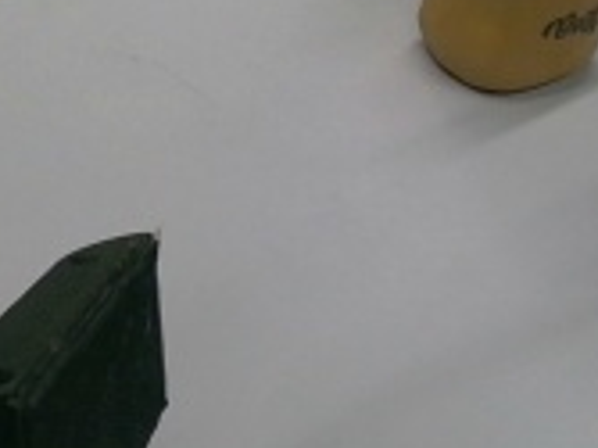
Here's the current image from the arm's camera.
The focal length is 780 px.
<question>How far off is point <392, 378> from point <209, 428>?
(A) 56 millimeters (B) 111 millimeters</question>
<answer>A</answer>
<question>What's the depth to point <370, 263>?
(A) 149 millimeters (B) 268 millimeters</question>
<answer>B</answer>
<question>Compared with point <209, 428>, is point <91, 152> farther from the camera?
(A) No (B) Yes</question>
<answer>B</answer>
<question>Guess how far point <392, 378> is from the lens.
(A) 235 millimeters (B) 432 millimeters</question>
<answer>A</answer>
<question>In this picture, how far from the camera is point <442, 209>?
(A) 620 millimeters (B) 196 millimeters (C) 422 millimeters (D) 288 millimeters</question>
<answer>D</answer>
